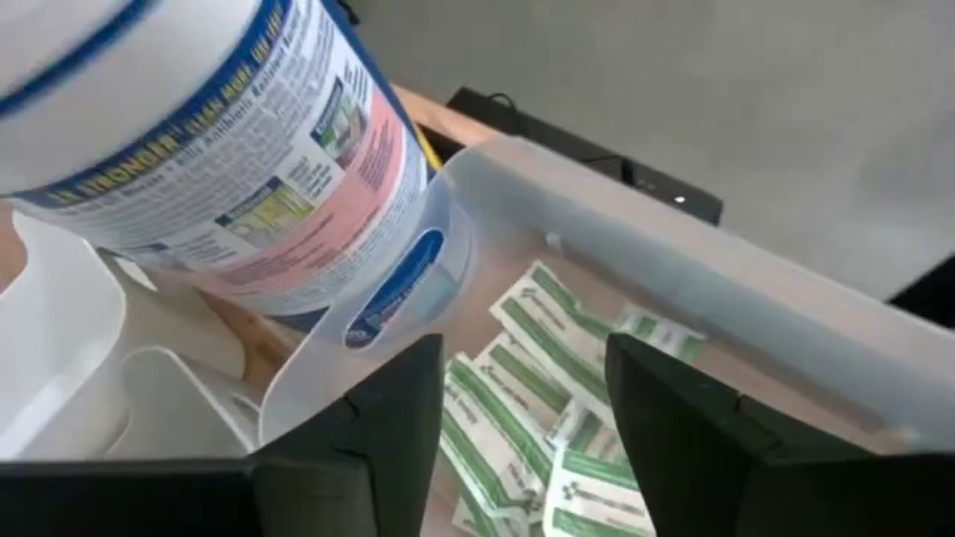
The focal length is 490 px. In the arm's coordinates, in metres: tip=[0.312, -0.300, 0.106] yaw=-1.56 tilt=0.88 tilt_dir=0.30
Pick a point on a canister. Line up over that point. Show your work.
Canister: at (224, 149)
Going straight down, the gripper lands at: (589, 416)
Error right in the image ≈ -0.064 m
Error up in the image ≈ 0.044 m
Image right, in the arm's axes = (cos(yaw), sin(yaw)) = (cos(-1.56), sin(-1.56)) = (0.011, -1.000)
Image up, in the arm's axes = (-sin(yaw), cos(yaw)) = (1.000, 0.011)
Move = error right · image right + error up · image up = -0.064 · (0.011, -1.000) + 0.044 · (1.000, 0.011) = (0.043, 0.064) m
New position = tip + move = (0.312, -0.300) + (0.043, 0.064) = (0.355, -0.236) m
Length of the move = √(0.043² + 0.064²) = 0.077 m
Lined up before moving (within 0.02 m)? 0.077 ≥ 0.02, so no
